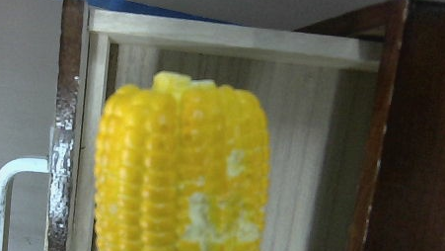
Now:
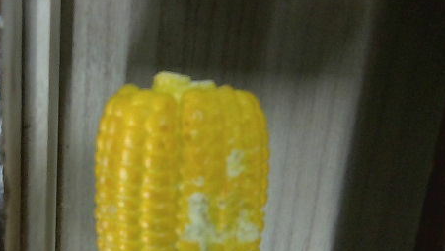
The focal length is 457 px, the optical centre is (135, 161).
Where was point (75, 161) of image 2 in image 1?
hidden
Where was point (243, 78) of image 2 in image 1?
hidden
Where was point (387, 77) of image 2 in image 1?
[347, 128]
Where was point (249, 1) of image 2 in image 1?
[243, 69]
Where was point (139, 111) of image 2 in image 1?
moved
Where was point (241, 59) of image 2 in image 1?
hidden
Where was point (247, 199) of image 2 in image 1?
moved
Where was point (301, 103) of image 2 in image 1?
[281, 144]
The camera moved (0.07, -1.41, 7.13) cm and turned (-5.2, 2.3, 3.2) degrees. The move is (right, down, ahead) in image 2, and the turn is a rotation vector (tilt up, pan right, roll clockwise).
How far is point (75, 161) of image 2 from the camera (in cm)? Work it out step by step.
Match in image 1: hidden, so can't triangulate
Depth by eye ~ 20.3 cm
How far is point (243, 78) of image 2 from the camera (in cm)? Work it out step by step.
Match in image 1: hidden, so can't triangulate
Depth by eye ~ 20.2 cm
